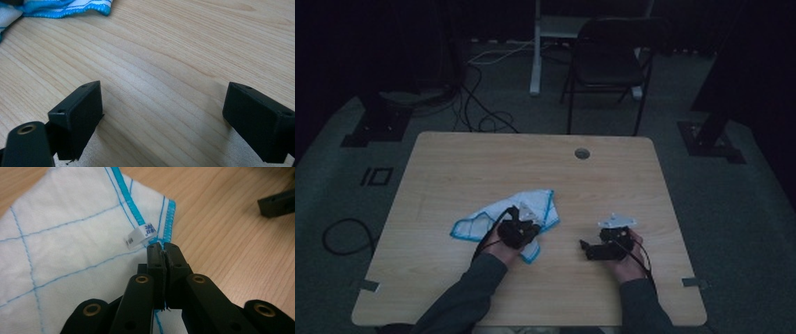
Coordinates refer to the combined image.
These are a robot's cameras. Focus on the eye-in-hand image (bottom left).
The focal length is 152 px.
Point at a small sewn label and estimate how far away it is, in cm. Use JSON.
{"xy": [138, 236], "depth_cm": 12.3}
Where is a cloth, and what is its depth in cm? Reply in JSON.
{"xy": [65, 240], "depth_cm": 12.2}
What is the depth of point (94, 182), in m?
0.127
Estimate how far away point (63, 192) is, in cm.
12.2
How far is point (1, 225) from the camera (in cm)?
11.4
